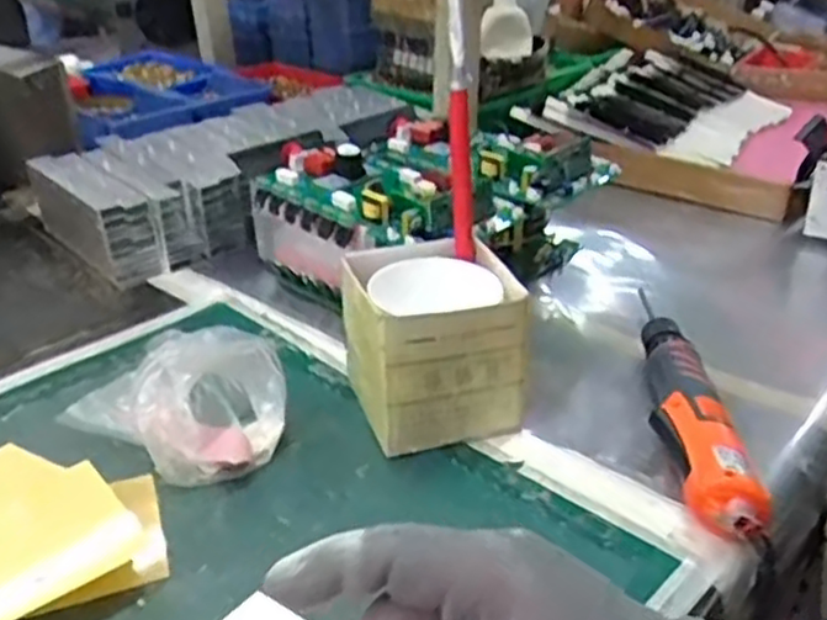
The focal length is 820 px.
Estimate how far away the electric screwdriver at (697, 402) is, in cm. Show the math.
Edge pixels: (639, 287), (765, 535)
Real span across the line of sight ≈ 19.9 cm
Span in the image = sqrt((765 - 639)^2 + (535 - 287)^2) = 278 px
Depth = focal length * real span / span in the image = 820 * 19.9 / 278 = 58.7 cm
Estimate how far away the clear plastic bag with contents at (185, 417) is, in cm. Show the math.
Edge pixels: (57, 418), (286, 418)
Real span across the line of sight ≈ 15.5 cm
Span in the image = 286 - 57 = 229 px
Depth = focal length * real span / span in the image = 820 * 15.5 / 229 = 55.5 cm
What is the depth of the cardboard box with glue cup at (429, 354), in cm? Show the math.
Edge pixels: (433, 240), (433, 449)
Real span across the line of sight ≈ 15.4 cm
Span in the image = 449 - 240 = 209 px
Depth = focal length * real span / span in the image = 820 * 15.4 / 209 = 60.4 cm
